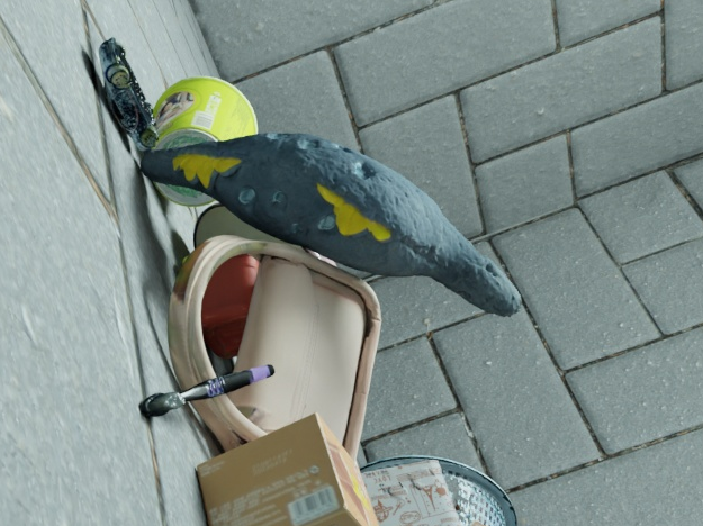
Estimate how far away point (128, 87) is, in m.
0.88
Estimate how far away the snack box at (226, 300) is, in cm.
93.6
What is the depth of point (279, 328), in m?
0.77
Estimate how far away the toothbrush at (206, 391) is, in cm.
68.8
